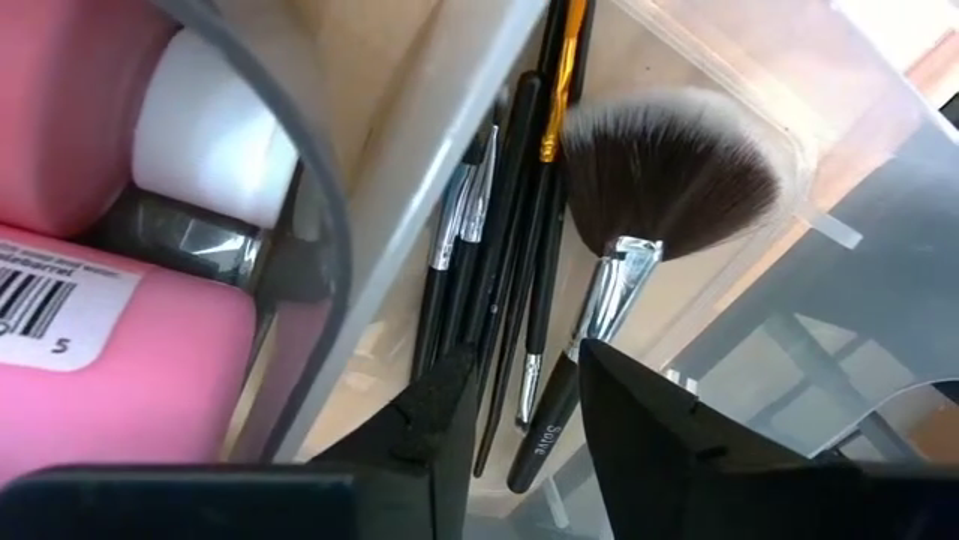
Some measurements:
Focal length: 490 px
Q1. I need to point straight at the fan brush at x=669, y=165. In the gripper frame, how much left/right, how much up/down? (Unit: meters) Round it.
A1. right by 0.03 meters and up by 0.04 meters

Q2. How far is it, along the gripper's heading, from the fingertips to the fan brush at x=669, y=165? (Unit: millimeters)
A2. 21 millimeters

